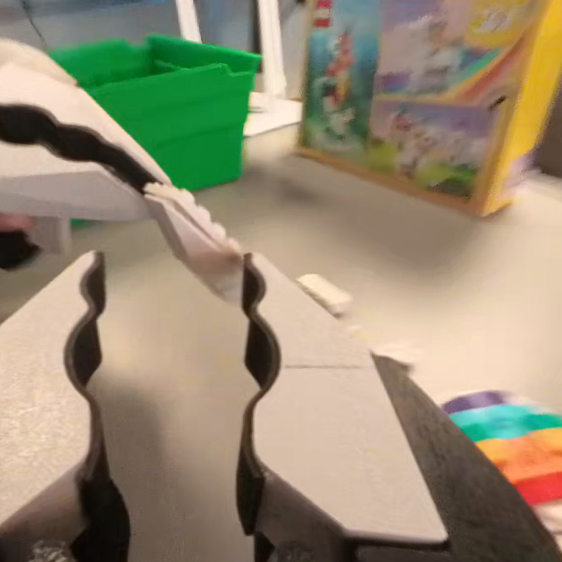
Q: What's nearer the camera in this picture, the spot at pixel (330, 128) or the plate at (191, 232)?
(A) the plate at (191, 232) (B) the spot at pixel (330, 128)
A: A
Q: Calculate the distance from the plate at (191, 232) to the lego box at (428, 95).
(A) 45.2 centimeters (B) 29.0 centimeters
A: B
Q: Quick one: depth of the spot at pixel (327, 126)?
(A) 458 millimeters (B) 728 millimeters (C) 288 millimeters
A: A
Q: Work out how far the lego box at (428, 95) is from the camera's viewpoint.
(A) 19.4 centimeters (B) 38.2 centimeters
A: B
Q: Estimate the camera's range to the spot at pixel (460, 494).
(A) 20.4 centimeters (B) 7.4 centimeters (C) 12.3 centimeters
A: B
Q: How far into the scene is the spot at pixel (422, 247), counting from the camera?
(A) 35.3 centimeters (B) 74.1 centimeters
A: A
